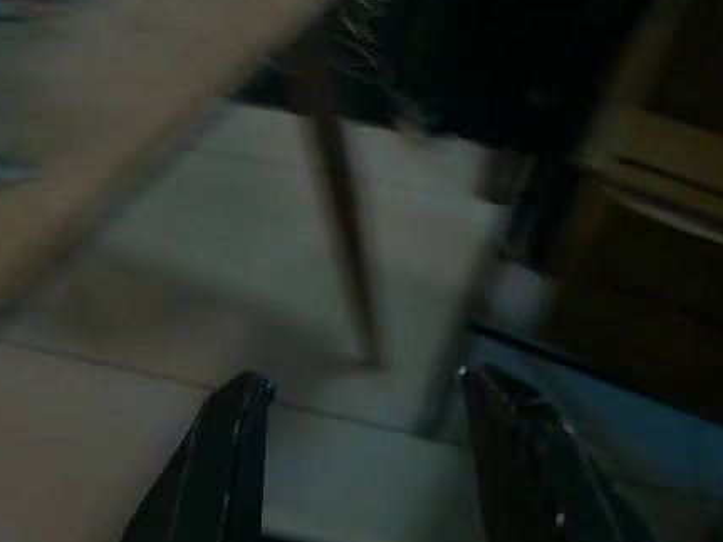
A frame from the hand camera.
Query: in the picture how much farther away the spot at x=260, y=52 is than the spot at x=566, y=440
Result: 24 centimetres.
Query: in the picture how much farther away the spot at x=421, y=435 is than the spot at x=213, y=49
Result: 65 centimetres.
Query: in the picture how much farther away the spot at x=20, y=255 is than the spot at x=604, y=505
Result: 15 centimetres.
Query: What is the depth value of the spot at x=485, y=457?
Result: 10 centimetres.
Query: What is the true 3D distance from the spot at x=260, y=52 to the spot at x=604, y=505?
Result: 29 centimetres.
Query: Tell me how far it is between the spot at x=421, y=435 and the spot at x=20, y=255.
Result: 81 centimetres.
